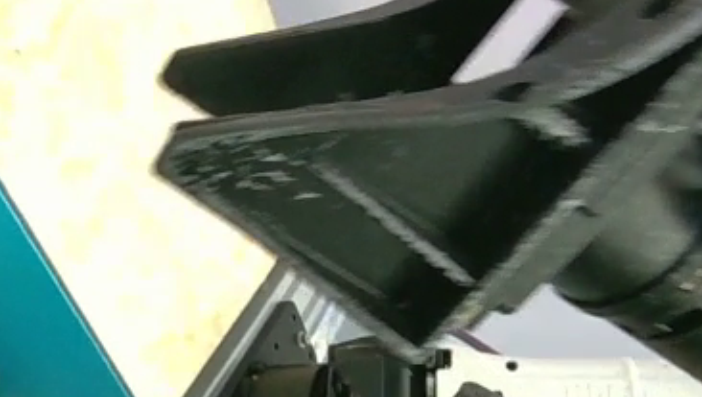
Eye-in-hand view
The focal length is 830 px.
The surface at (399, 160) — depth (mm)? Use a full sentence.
From where the picture was taken, the surface at (399, 160) is about 196 mm away.
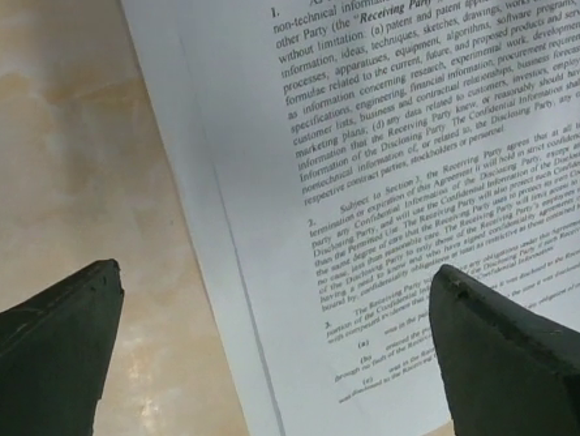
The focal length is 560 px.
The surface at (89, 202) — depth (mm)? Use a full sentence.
From where the picture was taken, the surface at (89, 202) is about 160 mm away.
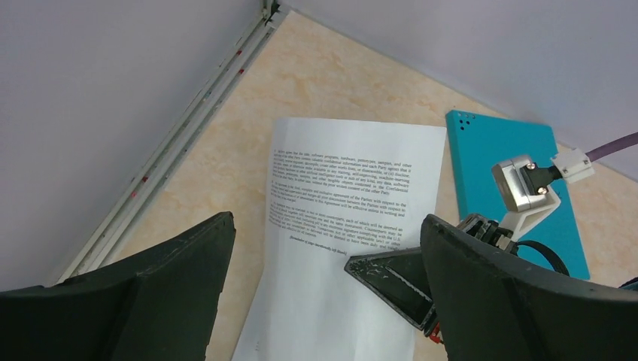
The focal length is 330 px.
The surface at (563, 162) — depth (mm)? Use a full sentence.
From where the picture was taken, the surface at (563, 162) is about 227 mm away.
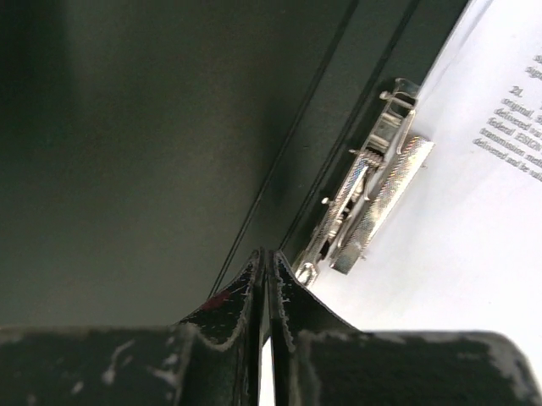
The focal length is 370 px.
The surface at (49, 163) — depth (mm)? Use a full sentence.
From where the picture was taken, the surface at (49, 163) is about 163 mm away.
